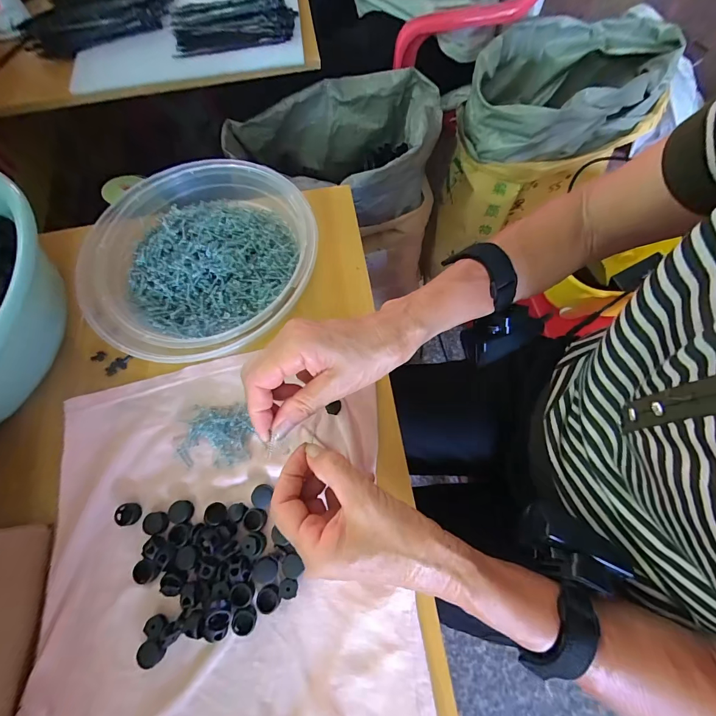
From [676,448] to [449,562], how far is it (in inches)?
6.11

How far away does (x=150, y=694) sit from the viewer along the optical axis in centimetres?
25.1

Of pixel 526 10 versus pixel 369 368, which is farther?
pixel 526 10

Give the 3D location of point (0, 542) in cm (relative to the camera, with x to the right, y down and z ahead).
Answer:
(-24.9, 12.9, 24.6)

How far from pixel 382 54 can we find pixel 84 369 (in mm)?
821

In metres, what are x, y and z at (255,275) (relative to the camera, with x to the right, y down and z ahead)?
(-0.101, -0.081, 0.346)

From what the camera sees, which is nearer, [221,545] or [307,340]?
[307,340]

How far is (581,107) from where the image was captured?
0.543m

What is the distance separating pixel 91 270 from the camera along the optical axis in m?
0.332

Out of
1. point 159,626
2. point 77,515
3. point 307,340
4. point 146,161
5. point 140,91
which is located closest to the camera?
point 307,340

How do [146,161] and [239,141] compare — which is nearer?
[239,141]

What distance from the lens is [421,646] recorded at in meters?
0.253

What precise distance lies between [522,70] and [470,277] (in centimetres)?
65.8

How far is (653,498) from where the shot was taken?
9.30 inches

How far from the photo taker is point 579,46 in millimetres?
632

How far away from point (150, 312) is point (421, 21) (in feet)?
2.149

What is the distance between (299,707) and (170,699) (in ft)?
0.305

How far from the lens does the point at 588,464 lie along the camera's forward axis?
30.9 centimetres

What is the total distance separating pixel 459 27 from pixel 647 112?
0.359m

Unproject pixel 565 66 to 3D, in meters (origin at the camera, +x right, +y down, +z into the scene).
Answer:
(0.383, -0.538, 0.651)

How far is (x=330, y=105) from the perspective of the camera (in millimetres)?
639

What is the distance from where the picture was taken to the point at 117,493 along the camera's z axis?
29.4 cm

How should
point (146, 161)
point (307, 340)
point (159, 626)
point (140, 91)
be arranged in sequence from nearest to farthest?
point (307, 340)
point (159, 626)
point (140, 91)
point (146, 161)
